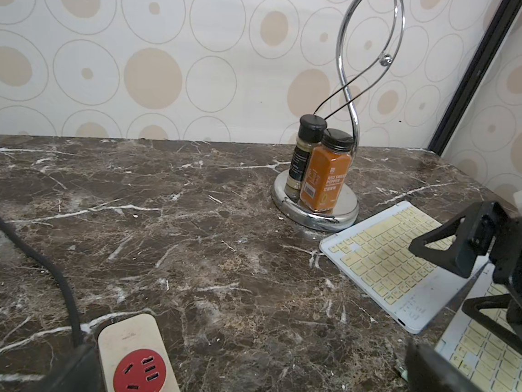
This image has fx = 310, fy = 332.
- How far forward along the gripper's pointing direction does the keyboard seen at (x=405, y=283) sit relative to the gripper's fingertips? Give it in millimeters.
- 235 mm
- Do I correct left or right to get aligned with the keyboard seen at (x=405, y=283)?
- right
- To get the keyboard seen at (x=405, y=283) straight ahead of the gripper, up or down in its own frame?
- down
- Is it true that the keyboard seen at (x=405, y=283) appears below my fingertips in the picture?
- no
